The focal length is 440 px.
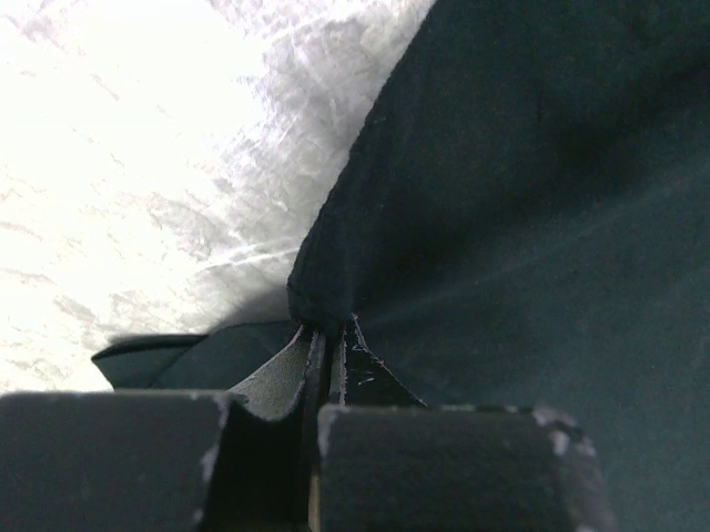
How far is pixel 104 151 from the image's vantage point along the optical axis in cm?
14.2

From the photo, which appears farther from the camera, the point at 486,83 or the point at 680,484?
the point at 680,484

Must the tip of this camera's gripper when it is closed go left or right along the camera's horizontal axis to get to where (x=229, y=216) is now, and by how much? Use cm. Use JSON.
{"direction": "left", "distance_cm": 3.9}

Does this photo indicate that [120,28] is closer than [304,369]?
No

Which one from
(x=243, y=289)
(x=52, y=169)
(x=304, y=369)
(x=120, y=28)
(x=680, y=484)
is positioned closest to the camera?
(x=304, y=369)

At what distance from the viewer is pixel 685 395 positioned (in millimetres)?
219

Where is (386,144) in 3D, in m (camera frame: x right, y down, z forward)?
(0.011, -0.042, 0.148)

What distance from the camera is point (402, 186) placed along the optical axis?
6.21 inches

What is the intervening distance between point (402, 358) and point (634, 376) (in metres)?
0.119

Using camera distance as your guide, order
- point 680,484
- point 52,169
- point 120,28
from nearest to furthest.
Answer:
point 120,28 < point 52,169 < point 680,484

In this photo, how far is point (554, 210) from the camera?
164mm

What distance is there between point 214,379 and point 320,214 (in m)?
0.084

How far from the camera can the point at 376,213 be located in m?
0.162

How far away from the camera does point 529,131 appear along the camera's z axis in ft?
0.493

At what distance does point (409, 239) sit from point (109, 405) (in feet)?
0.466

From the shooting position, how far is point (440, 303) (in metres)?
0.184

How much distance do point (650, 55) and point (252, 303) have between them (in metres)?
0.165

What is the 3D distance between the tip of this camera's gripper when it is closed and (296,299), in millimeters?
16

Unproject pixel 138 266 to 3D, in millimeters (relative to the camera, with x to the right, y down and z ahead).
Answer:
(-83, -1, 166)

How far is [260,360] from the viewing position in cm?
17.8

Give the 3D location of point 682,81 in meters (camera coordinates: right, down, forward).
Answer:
(0.108, -0.062, 0.141)

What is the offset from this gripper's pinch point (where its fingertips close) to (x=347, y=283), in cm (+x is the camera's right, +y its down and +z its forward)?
(0.4, -1.2, 1.5)

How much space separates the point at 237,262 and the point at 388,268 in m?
0.059

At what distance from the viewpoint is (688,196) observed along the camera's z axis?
0.541ft

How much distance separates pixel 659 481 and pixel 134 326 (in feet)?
0.968

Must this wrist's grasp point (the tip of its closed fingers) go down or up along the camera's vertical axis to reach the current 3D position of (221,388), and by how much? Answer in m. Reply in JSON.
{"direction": "down", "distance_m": 0.032}

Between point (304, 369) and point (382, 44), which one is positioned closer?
point (304, 369)
